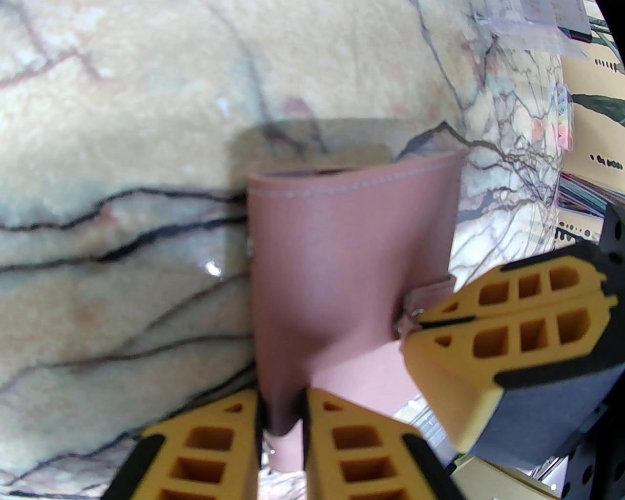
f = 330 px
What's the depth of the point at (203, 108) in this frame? about 6.1 centimetres
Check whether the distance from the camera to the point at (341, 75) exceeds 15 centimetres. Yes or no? no
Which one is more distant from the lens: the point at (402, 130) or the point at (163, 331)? the point at (402, 130)
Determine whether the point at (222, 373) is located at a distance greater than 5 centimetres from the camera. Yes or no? yes
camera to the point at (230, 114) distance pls about 6.5 centimetres
